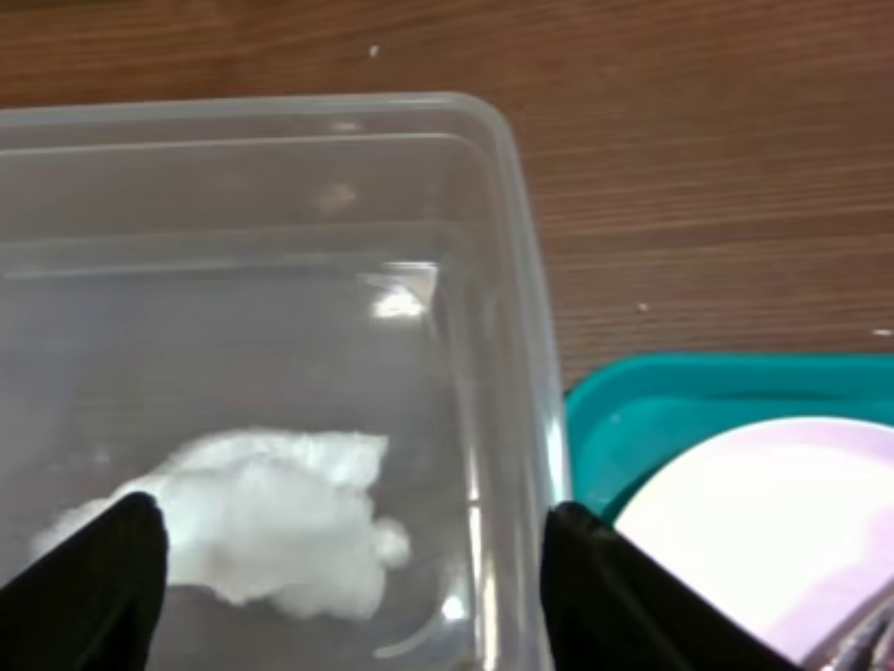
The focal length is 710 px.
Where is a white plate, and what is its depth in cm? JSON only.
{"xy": [807, 508], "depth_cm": 25.6}
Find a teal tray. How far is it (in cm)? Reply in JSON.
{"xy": [656, 401], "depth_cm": 27.9}
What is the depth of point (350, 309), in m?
0.31
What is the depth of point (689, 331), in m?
0.29
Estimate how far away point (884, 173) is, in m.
0.32
